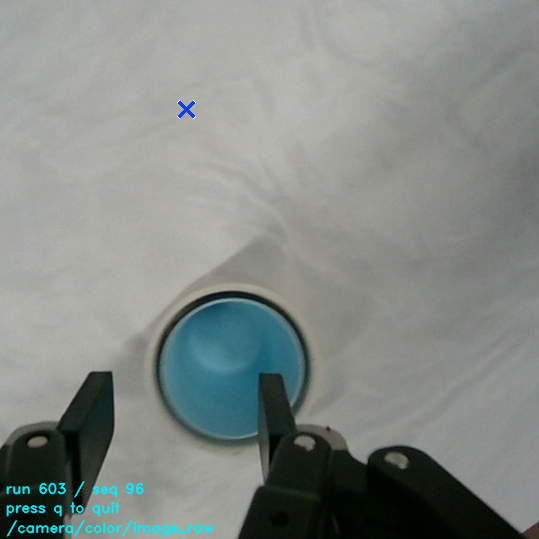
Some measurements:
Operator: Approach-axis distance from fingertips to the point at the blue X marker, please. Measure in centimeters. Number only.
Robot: 18.9
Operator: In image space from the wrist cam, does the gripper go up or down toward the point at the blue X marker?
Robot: up
